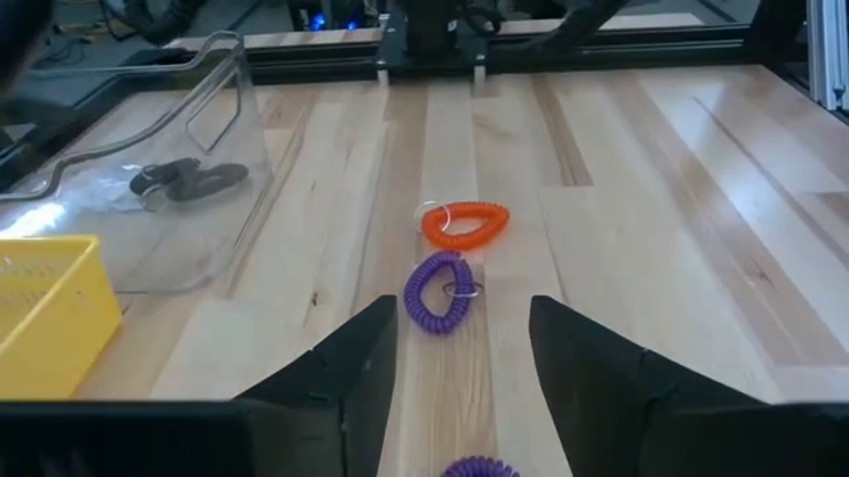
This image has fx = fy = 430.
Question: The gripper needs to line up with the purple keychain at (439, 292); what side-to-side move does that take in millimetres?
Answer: left: 3 millimeters

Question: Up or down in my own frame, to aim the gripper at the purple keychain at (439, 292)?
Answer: down

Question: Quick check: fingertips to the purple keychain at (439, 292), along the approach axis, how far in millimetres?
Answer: approx. 139 millimeters

